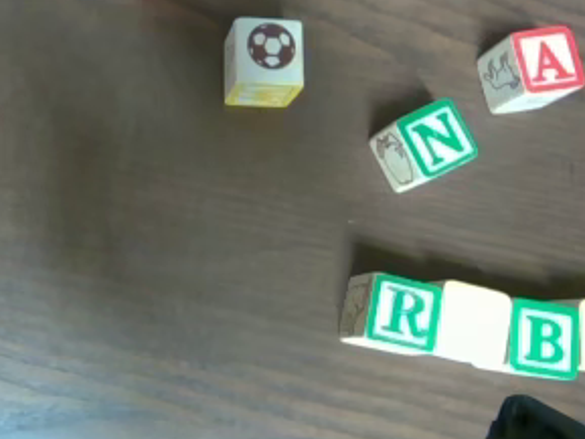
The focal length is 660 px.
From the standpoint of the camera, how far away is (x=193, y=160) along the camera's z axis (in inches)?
11.78

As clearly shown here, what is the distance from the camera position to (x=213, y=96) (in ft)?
1.01

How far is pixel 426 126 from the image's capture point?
11.82 inches

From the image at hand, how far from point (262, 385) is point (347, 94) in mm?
142

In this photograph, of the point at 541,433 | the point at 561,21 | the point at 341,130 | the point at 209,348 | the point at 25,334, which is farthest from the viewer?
the point at 561,21

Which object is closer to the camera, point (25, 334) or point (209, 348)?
point (25, 334)

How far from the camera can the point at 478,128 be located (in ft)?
1.12

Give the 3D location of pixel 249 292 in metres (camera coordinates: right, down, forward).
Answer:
(-0.020, 0.032, 0.297)

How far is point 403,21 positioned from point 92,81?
15.7cm

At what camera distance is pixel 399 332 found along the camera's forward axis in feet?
0.93

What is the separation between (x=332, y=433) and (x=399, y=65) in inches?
6.95

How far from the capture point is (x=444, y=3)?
0.35 metres

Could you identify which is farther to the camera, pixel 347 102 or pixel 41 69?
pixel 347 102

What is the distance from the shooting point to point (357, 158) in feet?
1.06

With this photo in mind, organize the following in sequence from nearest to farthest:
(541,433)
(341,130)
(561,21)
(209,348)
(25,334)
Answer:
(541,433), (25,334), (209,348), (341,130), (561,21)

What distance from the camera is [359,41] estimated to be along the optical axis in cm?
33.3

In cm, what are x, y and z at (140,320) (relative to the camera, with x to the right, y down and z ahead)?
(-6.6, 4.4, 28.1)

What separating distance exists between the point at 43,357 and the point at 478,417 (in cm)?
19.5

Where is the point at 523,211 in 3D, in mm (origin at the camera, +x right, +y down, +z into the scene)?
(107, -4, 341)

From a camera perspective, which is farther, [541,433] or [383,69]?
[383,69]

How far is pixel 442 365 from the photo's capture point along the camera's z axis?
317 mm

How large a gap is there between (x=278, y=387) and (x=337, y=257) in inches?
2.52

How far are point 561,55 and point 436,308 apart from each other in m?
0.13
